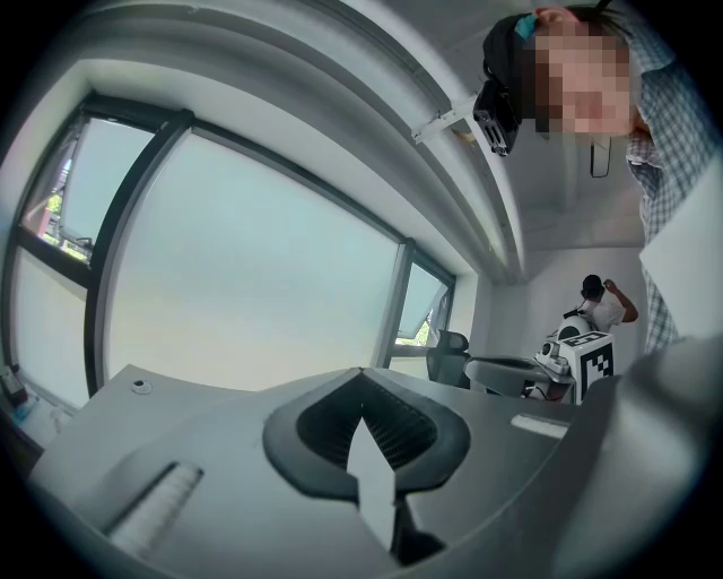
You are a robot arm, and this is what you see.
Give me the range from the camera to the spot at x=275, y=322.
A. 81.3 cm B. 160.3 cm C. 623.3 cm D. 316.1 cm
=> A
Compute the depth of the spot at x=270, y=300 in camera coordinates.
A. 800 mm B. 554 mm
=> A
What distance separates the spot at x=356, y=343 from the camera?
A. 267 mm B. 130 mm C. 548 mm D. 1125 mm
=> D
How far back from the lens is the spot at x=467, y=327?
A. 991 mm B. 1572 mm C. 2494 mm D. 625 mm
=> B
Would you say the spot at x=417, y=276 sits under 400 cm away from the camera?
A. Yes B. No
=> A
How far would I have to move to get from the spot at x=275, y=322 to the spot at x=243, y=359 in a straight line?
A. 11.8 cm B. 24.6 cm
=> B
